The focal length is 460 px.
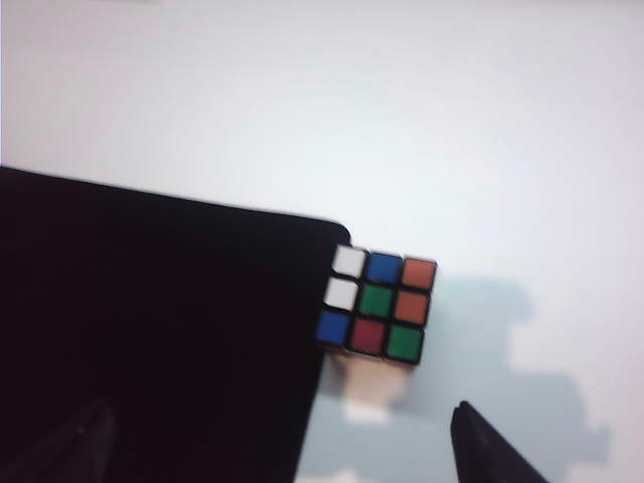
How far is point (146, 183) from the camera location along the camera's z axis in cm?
37.5

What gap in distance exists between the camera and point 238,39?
421mm

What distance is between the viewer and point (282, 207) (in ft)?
1.14

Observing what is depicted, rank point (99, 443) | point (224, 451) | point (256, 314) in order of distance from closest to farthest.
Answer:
point (99, 443) < point (224, 451) < point (256, 314)

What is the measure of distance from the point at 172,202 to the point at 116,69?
164 millimetres

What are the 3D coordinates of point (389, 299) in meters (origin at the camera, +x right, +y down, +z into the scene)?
(0.034, 0.032, 0.250)

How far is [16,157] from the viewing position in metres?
0.41

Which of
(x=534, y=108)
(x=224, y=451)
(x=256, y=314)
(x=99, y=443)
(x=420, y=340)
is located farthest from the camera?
(x=534, y=108)

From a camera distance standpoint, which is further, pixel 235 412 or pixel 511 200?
pixel 511 200

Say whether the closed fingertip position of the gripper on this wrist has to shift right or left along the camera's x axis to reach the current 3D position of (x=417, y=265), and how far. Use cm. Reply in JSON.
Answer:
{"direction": "right", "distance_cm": 5.9}

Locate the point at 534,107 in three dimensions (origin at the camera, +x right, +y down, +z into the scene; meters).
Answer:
(0.157, -0.101, 0.349)

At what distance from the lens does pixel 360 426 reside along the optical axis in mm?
283

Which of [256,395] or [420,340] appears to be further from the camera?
[256,395]

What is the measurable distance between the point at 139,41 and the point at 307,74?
0.574ft

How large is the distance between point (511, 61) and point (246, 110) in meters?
0.22

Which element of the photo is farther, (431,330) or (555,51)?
(555,51)

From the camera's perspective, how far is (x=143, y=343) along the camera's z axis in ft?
1.05

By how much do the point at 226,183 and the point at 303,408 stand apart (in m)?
0.18

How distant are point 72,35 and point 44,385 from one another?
0.34 metres

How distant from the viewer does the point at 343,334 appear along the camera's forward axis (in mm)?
247

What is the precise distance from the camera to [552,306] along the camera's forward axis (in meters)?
0.29

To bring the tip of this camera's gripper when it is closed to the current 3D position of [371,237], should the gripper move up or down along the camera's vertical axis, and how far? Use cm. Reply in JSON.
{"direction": "up", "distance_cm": 3.9}

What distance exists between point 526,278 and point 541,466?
112 millimetres

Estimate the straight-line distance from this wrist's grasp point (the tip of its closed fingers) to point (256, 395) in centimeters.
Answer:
21.3

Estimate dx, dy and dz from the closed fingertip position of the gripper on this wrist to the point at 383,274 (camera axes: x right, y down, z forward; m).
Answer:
(0.040, -0.018, 0.160)

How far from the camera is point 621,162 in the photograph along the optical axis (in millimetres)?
322

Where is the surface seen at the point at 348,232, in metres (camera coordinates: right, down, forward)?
(0.015, -0.005, 0.329)
